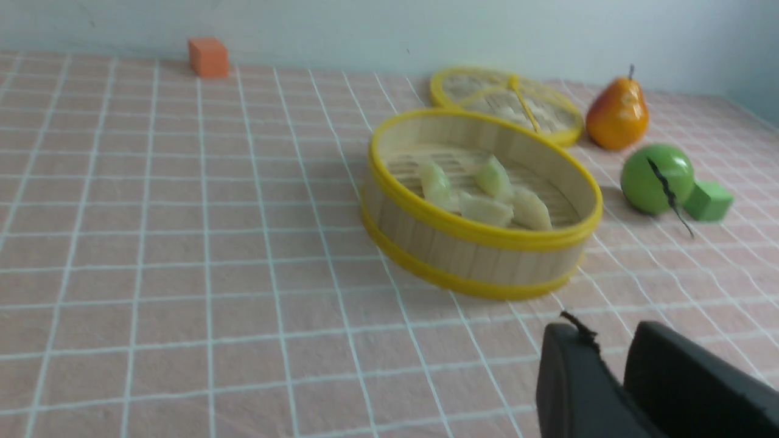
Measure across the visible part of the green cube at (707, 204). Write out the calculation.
Real size ≈ 5.1 cm
Opposite edges: (699, 221), (718, 184)
Size in pixels = √((718 - 699)² + (221 - 184)²) = 42 px
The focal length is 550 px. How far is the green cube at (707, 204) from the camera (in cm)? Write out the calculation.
Depth = focal length × real size / size in pixels = 550 × 5.1 / 42 = 66.8 cm
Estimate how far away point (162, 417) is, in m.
0.33
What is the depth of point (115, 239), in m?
0.44
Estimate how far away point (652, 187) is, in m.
0.61
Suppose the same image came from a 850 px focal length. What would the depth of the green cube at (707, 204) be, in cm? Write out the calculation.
Depth = focal length × real size / size in pixels = 850 × 5.1 / 42 = 103.2 cm
